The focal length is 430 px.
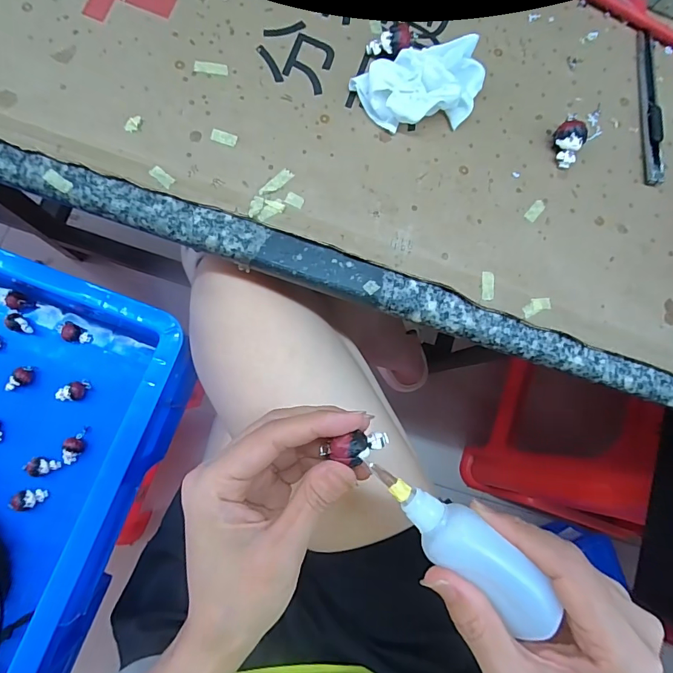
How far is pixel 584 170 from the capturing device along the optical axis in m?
0.299

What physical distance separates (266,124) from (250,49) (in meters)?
0.056

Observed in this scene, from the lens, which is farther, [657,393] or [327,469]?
[657,393]

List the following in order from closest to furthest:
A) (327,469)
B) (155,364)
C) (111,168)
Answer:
(327,469)
(111,168)
(155,364)

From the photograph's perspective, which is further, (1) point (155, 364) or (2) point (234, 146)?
(1) point (155, 364)

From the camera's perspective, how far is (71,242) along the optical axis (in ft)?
2.745

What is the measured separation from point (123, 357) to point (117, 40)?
1.052 feet

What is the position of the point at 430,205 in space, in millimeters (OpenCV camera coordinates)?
(61, -86, 279)

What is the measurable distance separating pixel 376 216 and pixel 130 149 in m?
0.158

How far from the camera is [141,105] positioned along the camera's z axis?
268 mm

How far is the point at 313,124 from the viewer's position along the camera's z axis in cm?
28.0

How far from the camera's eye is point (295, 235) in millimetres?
270

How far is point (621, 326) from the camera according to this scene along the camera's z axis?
0.919ft

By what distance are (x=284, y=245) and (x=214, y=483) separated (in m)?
0.149

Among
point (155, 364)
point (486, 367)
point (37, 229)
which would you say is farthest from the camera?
point (486, 367)

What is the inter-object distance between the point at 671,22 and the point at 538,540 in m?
0.406

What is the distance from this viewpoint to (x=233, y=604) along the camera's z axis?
18.8 cm

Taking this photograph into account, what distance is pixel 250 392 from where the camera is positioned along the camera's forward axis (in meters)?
0.304

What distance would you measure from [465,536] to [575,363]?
153 millimetres

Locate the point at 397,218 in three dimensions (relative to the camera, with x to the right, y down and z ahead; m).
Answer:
(0.039, -0.077, 0.275)

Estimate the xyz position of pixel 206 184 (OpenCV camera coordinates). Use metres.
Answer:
(-0.082, -0.095, 0.267)

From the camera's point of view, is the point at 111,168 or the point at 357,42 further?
the point at 357,42

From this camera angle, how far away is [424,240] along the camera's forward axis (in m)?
0.276
